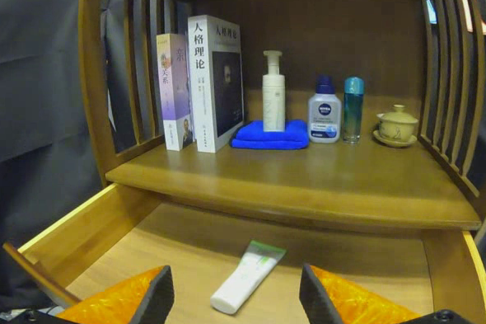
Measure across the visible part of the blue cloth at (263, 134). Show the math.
Actual size ≈ 12.8 cm
Opposite edges: (235, 134), (307, 134)
Apparent size = 307 - 235 = 72 px
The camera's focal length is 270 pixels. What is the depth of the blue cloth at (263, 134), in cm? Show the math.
Depth = focal length · actual size / apparent size = 270 · 12.8 / 72 = 48.0 cm
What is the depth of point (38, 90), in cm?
67.7
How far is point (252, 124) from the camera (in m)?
0.559
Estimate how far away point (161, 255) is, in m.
0.370
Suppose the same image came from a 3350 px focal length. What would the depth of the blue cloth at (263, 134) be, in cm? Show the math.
Depth = focal length · actual size / apparent size = 3350 · 12.8 / 72 = 595.6 cm
